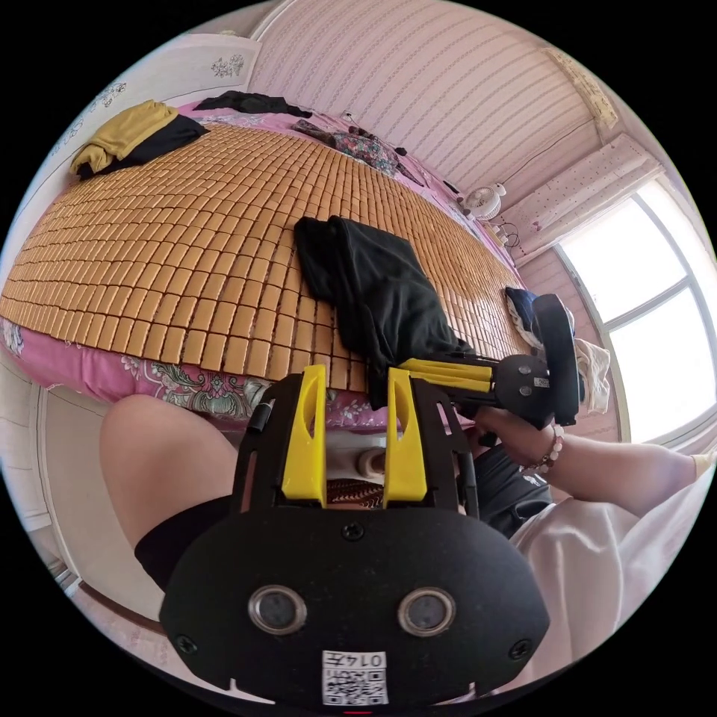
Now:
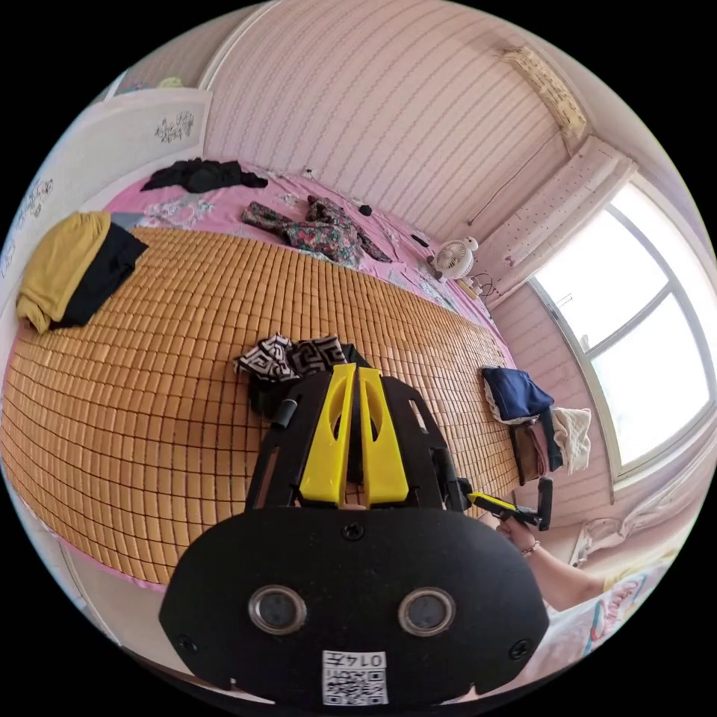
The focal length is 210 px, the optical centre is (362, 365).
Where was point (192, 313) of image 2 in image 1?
[251, 158]
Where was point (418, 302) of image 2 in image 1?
[447, 219]
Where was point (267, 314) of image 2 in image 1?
[316, 171]
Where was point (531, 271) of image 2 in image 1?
[557, 236]
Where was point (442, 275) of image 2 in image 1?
[470, 212]
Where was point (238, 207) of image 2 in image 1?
[287, 123]
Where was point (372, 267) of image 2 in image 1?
[405, 181]
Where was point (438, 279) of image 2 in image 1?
[466, 216]
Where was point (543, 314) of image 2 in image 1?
[566, 278]
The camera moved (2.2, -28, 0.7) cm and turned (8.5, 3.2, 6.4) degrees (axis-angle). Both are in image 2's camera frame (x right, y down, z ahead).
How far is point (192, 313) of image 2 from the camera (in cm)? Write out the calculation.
Match in image 1: (251, 158)
Lens distortion: too large to triangulate
Depth by eye ≈ 32.6 cm
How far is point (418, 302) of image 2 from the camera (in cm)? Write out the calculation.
Match in image 1: (447, 219)
Lens distortion: too large to triangulate
Depth by eye ≈ 80.2 cm
